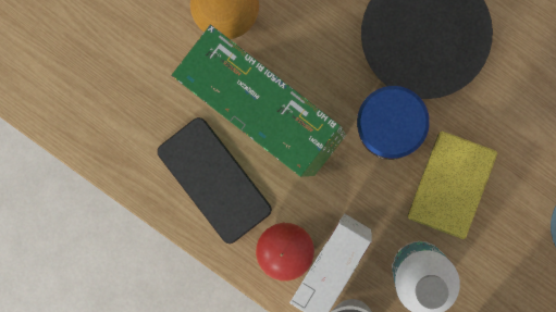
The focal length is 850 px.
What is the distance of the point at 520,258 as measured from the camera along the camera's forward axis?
944 mm

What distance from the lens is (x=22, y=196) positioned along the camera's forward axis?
1.83 m

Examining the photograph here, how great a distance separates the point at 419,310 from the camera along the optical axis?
809mm

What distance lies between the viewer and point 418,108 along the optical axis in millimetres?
851

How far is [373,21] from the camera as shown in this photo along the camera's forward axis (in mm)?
954

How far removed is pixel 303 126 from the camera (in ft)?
2.52

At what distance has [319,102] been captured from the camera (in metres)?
0.97

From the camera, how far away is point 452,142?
0.93 meters
